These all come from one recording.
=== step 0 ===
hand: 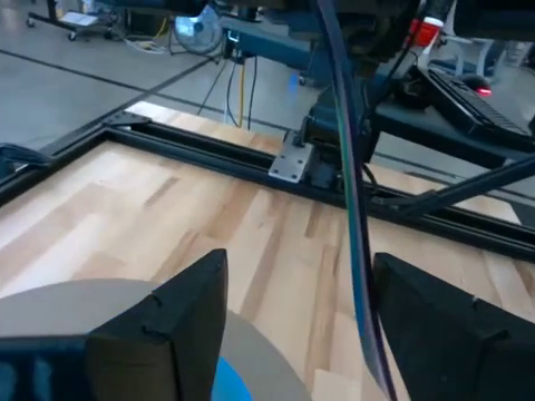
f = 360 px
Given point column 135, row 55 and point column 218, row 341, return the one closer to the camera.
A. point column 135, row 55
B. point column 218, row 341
B
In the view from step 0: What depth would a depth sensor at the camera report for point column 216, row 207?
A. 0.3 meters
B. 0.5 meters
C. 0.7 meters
B
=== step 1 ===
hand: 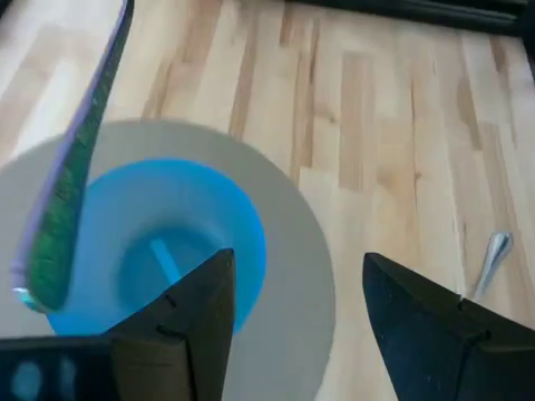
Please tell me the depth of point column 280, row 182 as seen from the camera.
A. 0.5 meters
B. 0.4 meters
B
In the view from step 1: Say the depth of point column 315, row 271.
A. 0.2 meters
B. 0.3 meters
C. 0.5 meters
B
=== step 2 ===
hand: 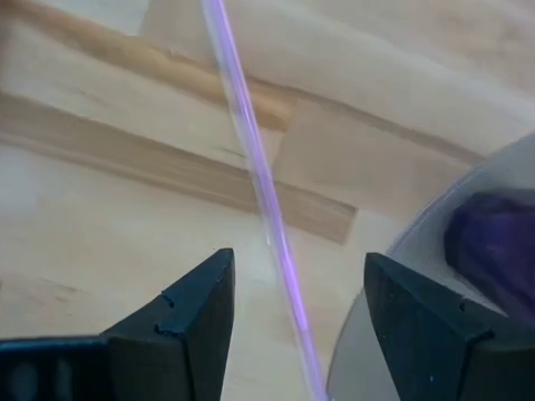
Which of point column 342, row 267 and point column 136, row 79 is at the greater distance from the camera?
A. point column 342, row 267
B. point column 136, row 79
A
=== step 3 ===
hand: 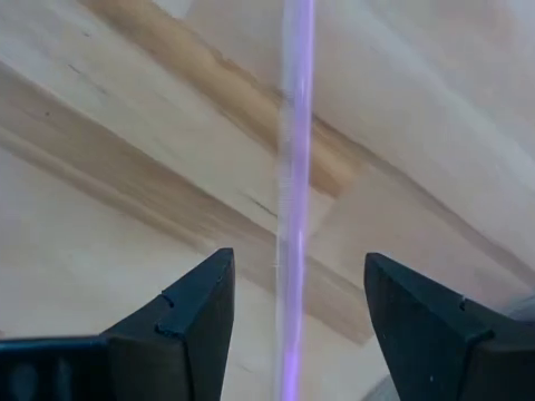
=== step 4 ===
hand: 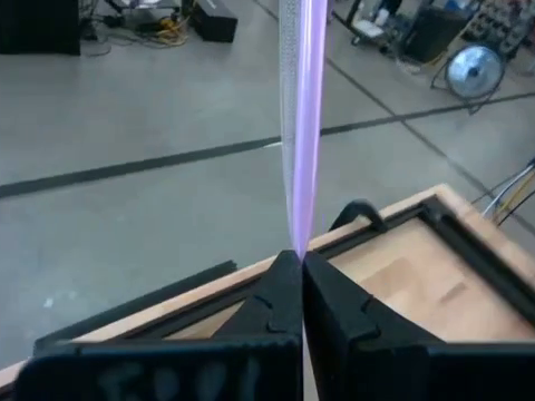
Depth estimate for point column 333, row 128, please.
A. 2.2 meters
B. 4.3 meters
A
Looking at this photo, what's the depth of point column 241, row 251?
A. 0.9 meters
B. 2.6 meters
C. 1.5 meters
C
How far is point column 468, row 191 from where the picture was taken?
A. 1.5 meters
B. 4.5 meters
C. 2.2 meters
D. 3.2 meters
C
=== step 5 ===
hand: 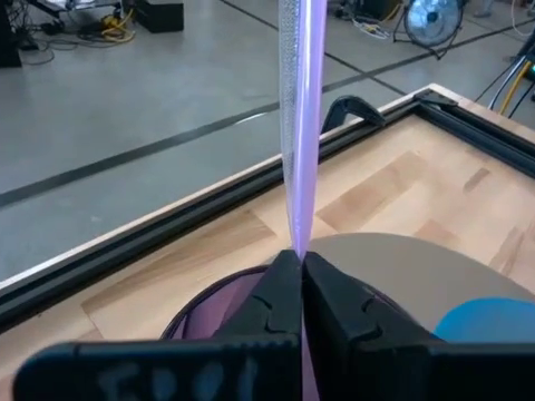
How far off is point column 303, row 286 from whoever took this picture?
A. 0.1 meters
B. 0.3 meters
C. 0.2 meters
A
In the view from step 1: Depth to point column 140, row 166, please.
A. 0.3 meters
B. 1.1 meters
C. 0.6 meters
A
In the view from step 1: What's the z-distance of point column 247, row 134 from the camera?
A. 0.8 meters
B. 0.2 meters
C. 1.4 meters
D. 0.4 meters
D
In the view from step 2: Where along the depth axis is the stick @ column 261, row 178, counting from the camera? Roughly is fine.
0.2 meters
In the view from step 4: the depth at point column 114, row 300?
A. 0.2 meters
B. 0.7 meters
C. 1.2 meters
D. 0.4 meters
C
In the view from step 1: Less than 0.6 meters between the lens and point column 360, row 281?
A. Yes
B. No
A
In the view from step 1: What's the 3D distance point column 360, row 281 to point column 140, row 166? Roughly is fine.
0.2 meters
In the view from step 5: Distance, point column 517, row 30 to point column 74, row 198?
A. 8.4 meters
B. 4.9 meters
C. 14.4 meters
B
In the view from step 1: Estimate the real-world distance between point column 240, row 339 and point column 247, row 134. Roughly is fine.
0.2 meters
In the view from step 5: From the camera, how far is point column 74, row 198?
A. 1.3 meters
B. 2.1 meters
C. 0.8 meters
A
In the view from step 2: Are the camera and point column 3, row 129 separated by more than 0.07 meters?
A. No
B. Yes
B
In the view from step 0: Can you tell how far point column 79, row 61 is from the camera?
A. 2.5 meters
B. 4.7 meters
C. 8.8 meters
A
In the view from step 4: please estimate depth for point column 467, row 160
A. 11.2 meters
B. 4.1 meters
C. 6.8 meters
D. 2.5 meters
D
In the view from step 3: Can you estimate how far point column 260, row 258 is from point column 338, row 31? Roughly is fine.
0.1 meters
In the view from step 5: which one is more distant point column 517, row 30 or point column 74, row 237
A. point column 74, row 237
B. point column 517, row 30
B
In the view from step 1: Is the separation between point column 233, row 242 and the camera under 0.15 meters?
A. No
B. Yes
A
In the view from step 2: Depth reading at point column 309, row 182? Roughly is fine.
0.2 meters
